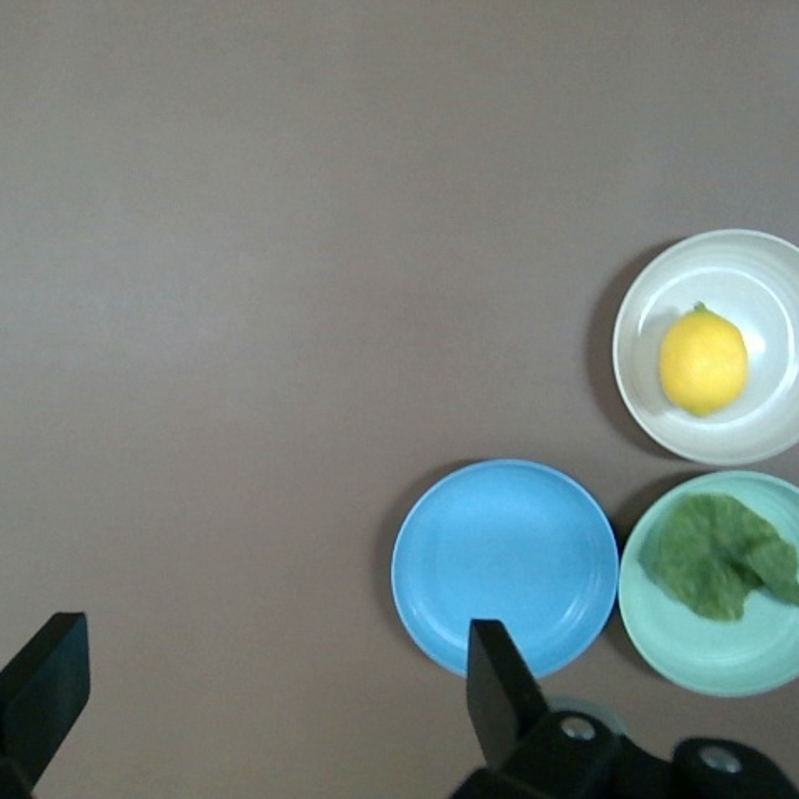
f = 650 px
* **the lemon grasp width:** 2.8 inches.
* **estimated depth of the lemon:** 19.8 inches.
